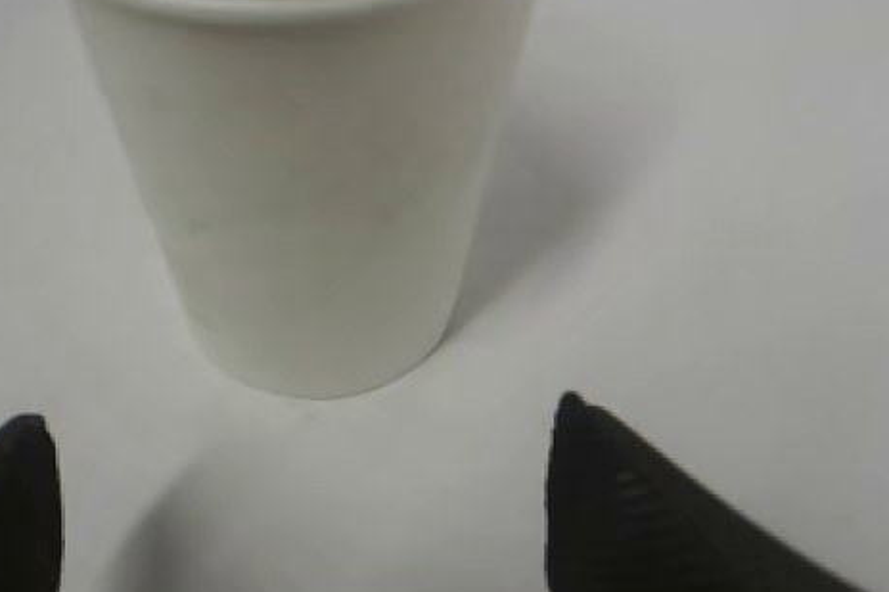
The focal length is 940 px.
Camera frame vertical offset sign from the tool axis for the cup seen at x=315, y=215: up
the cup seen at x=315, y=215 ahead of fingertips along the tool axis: 2 centimeters
